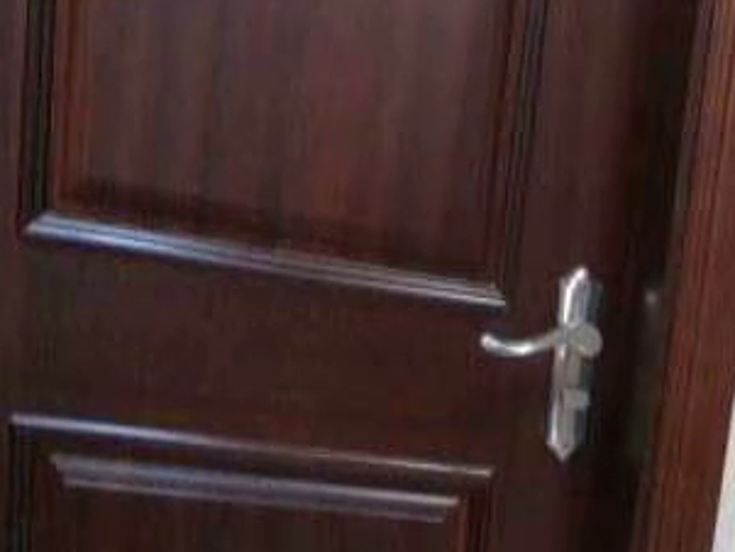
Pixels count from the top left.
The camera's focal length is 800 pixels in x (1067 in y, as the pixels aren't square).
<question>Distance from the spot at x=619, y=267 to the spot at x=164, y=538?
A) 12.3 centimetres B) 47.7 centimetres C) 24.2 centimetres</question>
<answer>B</answer>
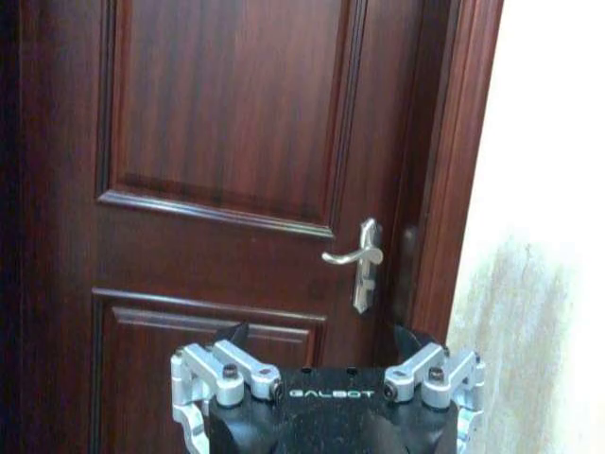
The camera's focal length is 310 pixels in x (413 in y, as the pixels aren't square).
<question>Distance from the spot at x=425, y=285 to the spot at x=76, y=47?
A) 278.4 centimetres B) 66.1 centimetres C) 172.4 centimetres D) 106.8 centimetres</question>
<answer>B</answer>
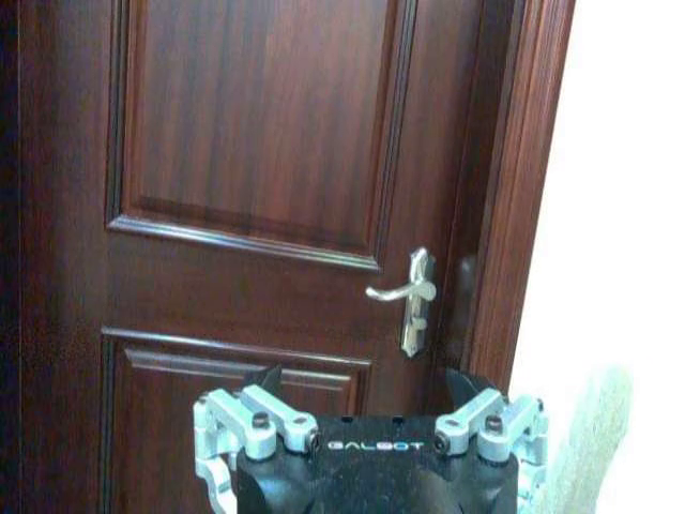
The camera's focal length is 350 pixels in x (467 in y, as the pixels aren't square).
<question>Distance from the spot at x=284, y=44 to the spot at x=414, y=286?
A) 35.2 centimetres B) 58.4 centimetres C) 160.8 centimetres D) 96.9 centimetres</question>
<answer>A</answer>
